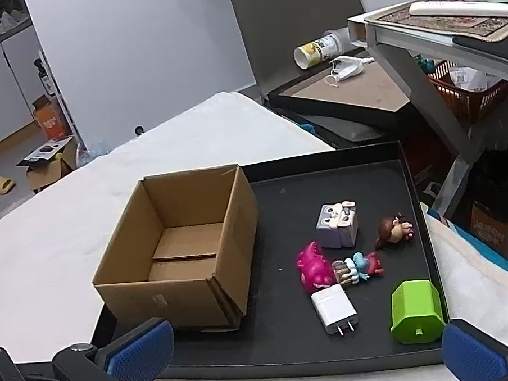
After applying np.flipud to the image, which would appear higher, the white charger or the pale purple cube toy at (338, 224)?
the white charger

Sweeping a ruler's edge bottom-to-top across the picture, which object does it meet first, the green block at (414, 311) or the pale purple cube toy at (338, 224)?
the green block

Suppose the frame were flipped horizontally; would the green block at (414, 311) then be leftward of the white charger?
yes

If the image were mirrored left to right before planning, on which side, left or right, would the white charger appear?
left

